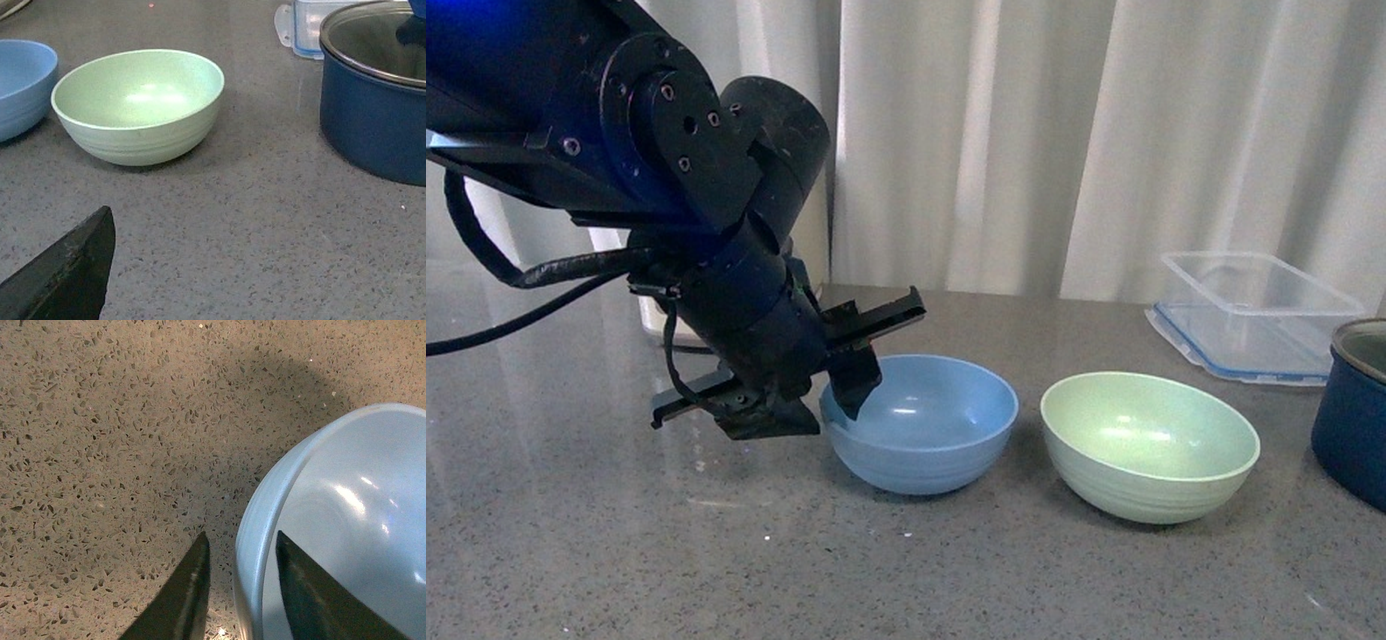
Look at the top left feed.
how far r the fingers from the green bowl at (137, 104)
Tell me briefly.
Something like 34 cm.
